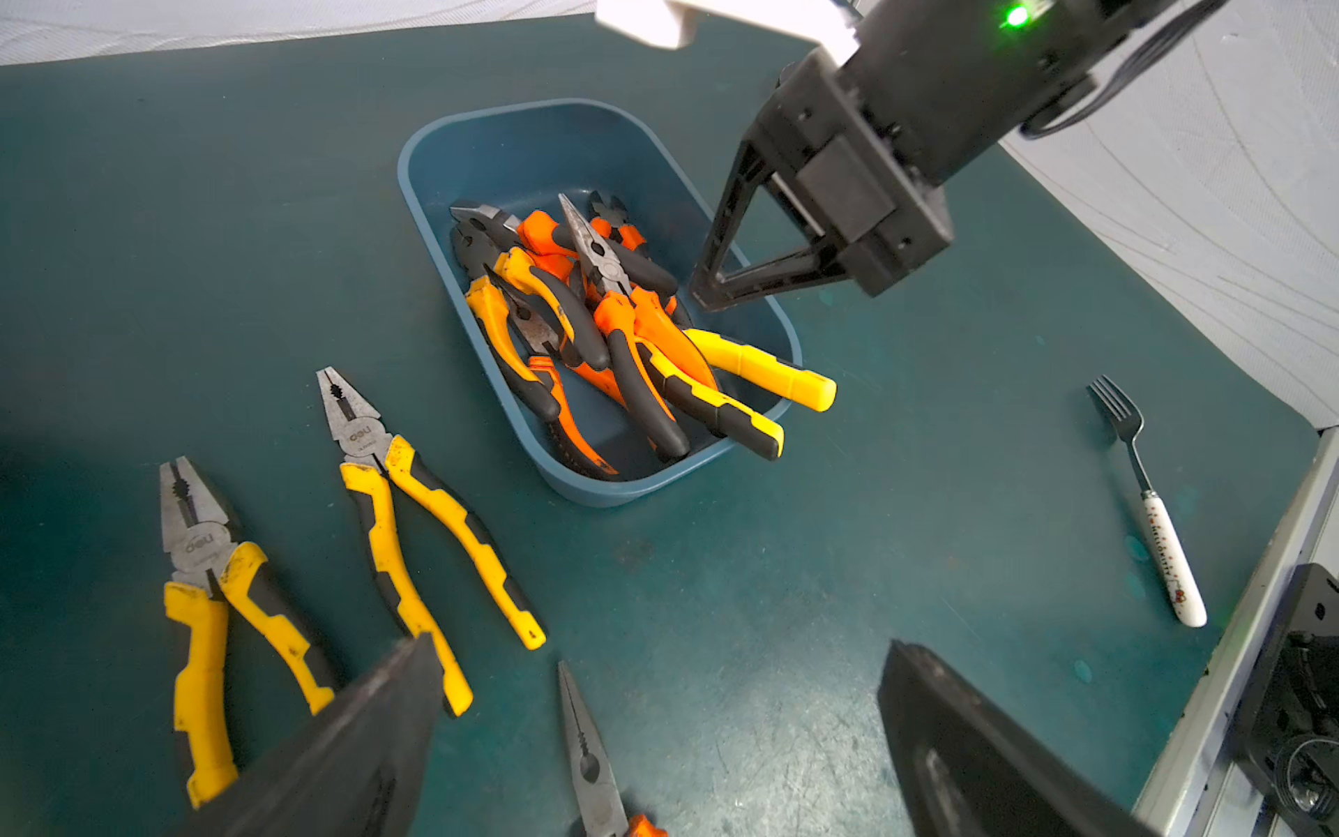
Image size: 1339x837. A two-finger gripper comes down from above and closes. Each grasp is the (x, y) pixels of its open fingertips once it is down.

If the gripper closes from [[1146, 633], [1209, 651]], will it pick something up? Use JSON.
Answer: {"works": false, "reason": "misses"}

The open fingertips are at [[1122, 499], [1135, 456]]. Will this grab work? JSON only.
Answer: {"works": false, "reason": "slips"}

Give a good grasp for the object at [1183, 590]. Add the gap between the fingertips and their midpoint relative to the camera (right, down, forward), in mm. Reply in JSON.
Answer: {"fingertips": [[1101, 470], [1154, 477]], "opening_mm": 52, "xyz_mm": [364, 51, 366]}

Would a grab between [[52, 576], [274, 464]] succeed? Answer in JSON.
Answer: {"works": false, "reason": "off_balance"}

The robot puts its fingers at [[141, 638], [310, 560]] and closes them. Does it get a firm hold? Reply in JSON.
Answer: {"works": true}

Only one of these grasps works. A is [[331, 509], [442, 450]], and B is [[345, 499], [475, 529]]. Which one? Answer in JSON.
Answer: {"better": "A", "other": "finger_hits_object"}

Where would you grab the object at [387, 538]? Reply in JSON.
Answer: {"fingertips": [[340, 553], [479, 482]]}

